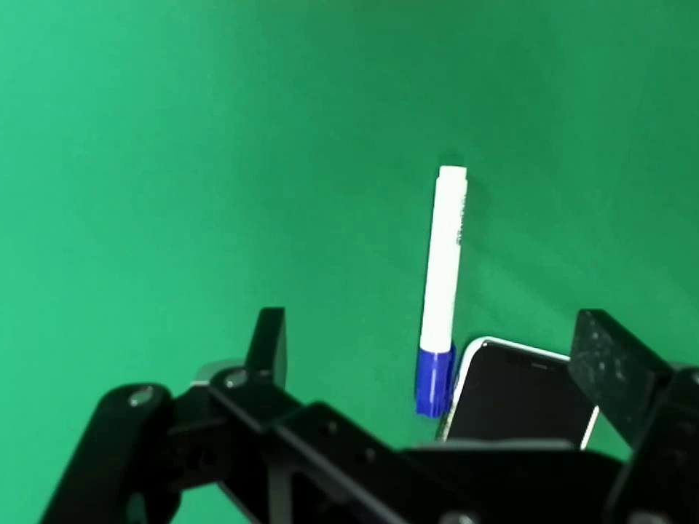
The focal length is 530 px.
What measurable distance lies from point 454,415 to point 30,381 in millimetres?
242

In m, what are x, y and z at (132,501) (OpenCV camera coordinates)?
(-0.034, 0.037, 0.081)

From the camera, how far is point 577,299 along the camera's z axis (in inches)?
11.08

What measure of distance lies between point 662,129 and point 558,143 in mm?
49

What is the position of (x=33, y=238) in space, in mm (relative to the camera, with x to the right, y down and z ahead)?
(-173, -13, 287)

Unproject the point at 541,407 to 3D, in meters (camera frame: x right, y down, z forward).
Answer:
(0.102, 0.078, 0.288)

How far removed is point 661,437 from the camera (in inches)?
3.58

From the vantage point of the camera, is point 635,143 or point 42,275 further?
point 42,275

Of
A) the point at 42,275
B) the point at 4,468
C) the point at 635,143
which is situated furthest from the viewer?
the point at 4,468

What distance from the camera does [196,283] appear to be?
28.8 cm

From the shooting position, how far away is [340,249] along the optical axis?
0.28 meters

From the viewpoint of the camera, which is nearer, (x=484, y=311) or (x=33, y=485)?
(x=484, y=311)

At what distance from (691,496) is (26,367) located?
325mm

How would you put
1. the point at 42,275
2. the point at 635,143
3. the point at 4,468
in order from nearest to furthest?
the point at 635,143 < the point at 42,275 < the point at 4,468

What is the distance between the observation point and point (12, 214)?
285mm

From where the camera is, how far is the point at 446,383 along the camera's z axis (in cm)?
28.8

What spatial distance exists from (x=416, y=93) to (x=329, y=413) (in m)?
0.21

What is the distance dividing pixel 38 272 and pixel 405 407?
0.22 meters

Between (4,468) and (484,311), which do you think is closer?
(484,311)

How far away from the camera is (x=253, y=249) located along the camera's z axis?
0.28m

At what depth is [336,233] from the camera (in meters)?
0.28

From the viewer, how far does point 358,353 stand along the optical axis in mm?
292

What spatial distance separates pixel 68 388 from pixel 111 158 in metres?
0.14
